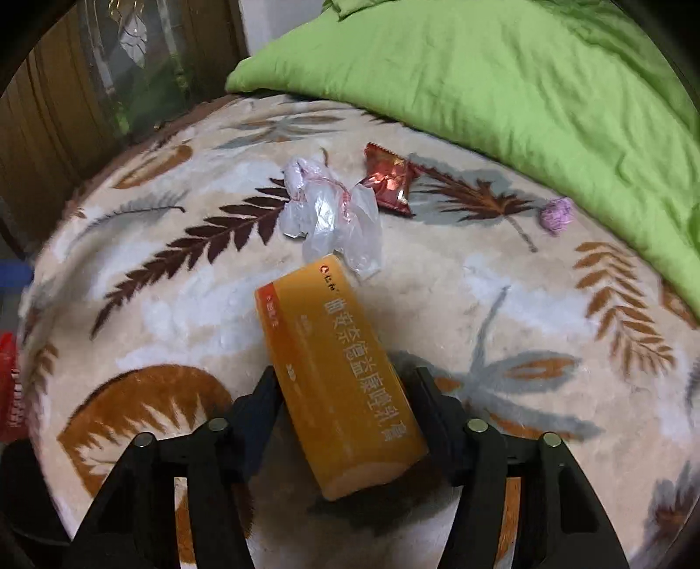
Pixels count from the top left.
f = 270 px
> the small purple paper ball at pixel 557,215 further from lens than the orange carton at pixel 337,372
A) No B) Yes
B
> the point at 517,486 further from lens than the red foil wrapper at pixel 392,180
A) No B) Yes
A
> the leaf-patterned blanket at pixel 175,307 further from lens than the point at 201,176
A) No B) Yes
A
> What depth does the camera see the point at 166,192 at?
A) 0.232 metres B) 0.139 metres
A
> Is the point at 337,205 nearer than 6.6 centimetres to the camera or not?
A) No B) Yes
A
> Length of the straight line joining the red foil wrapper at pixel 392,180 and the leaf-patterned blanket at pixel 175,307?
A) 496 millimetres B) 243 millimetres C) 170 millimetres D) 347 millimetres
C
